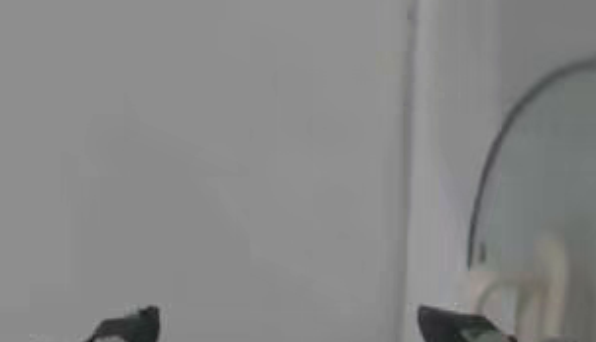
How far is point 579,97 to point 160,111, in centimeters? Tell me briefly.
They're about 36.6cm apart.
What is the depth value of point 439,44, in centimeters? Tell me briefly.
Roughly 55.3cm.
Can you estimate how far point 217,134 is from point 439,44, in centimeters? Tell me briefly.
About 21.5cm apart.
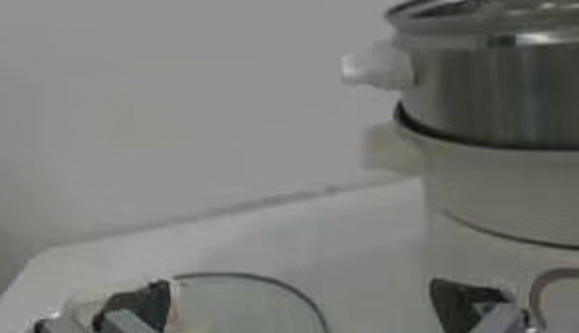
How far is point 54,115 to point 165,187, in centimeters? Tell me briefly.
They're about 15.2cm apart.
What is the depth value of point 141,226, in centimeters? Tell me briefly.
Roughly 78.2cm.
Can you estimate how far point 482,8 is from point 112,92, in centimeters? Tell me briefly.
About 41.5cm apart.
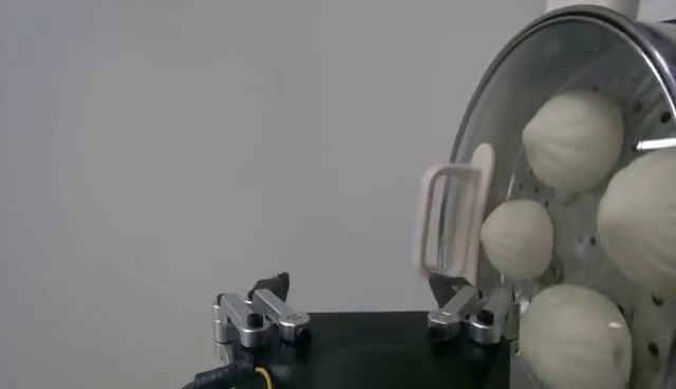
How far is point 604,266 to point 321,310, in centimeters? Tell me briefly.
They're about 41.1cm apart.
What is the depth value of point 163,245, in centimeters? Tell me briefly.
Roughly 55.8cm.
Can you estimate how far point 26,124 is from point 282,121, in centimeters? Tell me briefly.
About 40.7cm apart.
